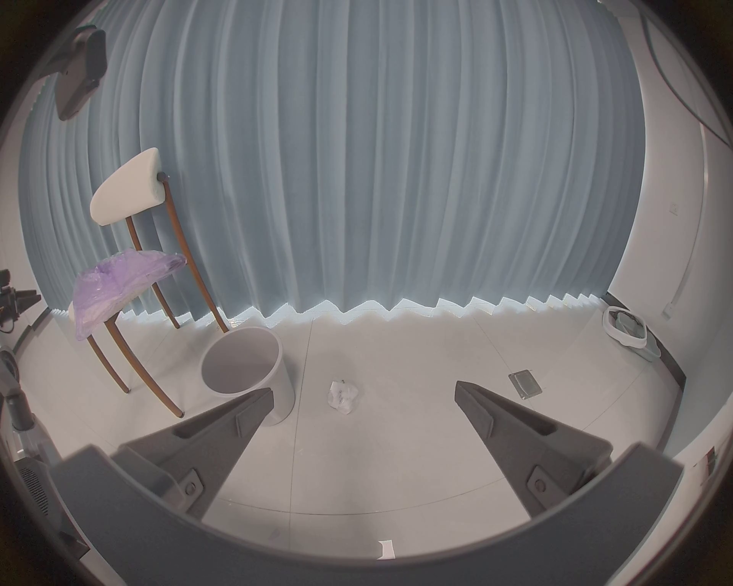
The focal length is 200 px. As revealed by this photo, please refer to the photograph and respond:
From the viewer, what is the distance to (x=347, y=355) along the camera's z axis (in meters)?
0.721

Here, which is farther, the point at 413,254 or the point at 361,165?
the point at 413,254

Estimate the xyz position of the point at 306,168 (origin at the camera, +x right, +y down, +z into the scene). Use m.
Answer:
(-0.204, -0.424, 0.587)

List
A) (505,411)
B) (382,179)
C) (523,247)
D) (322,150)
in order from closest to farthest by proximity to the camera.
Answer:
(505,411) → (322,150) → (382,179) → (523,247)

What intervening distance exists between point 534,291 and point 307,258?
3.813 ft

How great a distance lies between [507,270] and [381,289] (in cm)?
61.5

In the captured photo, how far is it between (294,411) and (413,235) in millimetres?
759

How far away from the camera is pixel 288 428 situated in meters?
0.485

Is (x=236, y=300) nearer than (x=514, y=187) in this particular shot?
No

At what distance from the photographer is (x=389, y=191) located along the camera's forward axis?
2.148 feet

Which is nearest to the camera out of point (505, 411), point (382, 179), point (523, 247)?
point (505, 411)

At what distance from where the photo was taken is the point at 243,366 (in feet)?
1.772

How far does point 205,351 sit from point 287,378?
0.766 ft

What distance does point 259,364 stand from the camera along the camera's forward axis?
569mm

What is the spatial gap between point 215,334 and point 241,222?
53.4 centimetres

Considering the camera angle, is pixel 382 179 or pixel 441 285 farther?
pixel 441 285

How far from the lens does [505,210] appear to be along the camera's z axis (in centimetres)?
65.9

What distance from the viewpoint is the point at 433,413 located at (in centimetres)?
52.3

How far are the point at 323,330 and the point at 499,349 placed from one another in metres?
0.739

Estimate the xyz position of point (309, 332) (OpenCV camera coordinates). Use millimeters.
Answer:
(-243, 161, 823)

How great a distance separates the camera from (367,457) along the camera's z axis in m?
0.427

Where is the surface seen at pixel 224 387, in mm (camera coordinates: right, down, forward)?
(-390, 256, 441)

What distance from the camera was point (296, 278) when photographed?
30.23 inches
